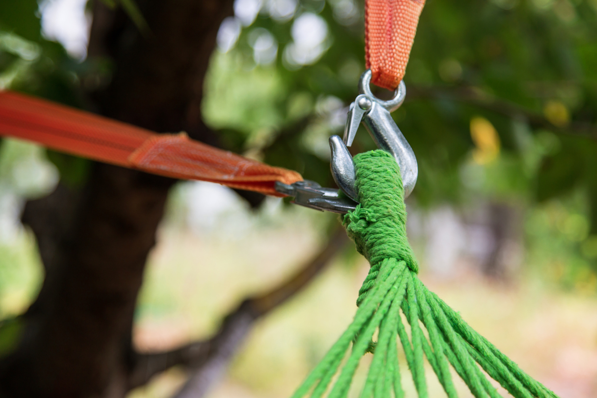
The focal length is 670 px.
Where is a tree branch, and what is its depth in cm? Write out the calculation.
Pixel: (228, 332)
Edge pixels: (128, 388), (347, 241)
Apparent size = √((347 − 128)² + (388 − 241)²) = 264 px
Actual size ≈ 40.6 cm
Depth = focal length × actual size / apparent size = 670 × 40.6 / 264 = 103.0 cm
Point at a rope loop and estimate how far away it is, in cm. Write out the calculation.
Pixel: (378, 215)
Edge pixels: (362, 301), (377, 150)
Apparent size = √((377 − 362)² + (301 − 150)²) = 152 px
Actual size ≈ 8.6 cm
Depth = focal length × actual size / apparent size = 670 × 8.6 / 152 = 37.9 cm
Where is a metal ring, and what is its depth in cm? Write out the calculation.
Pixel: (384, 104)
Edge pixels: (359, 81), (403, 101)
Apparent size = √((403 − 359)² + (101 − 81)²) = 48 px
Actual size ≈ 3.1 cm
Depth = focal length × actual size / apparent size = 670 × 3.1 / 48 = 43.3 cm
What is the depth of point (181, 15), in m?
0.66
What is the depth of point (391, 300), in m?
0.35
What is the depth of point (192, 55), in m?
0.68
